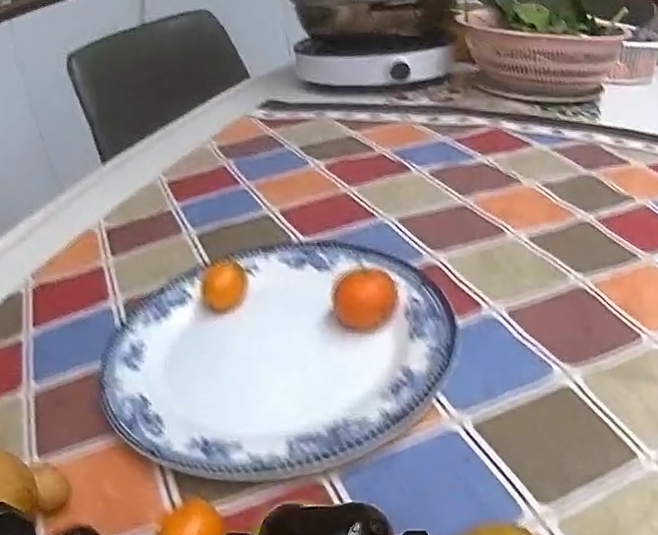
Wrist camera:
Q: Calculate the distance from the spot at pixel (556, 455) to the spot at pixel (107, 523). (in cm) Number only.
A: 23.0
Q: Tell me how far it is between the blue-rimmed white plate near (258, 399) and the spot at pixel (216, 515). (in cm) Number only.
A: 9.8
Q: I'm checking: the blue-rimmed white plate near (258, 399) further than 68 cm from the camera? True or false?
A: false
Q: What's the camera depth reading for the spot at pixel (556, 455)? (in cm) Number only.
A: 27.9
Q: I want to know how far the spot at pixel (410, 3) is from the spot at pixel (614, 378). (in cm) Number only.
A: 62.0
Q: Estimate how far from the lens the spot at pixel (216, 515) is. (in cm) Number only.
A: 24.2
Q: Which has more distance from the camera: the spot at pixel (107, 523) or the spot at pixel (140, 452)?
A: spot at pixel (140, 452)
